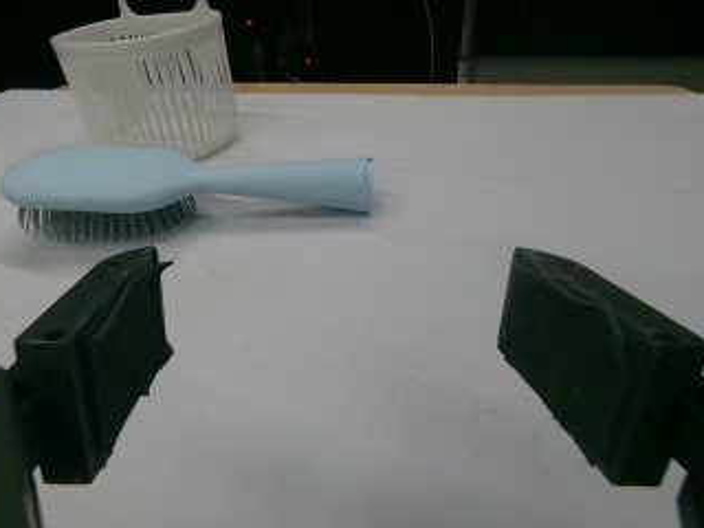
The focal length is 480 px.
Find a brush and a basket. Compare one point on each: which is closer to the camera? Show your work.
Brush: pixel (95, 192), depth: about 25.9 cm
Basket: pixel (144, 62), depth: about 31.7 cm
Comparison: 25.9 < 31.7
Answer: brush
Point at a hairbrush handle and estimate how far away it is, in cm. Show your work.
Pixel: (328, 183)
Edges: (196, 185), (370, 185)
Size in the image = 370 - 196 = 174 px
True size: about 9.8 cm
Depth = focal length * true size / size in the image = 480 * 9.8 / 174 = 27.0 cm
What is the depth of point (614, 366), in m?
0.070
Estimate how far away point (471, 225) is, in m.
0.252
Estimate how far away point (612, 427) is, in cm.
7.1
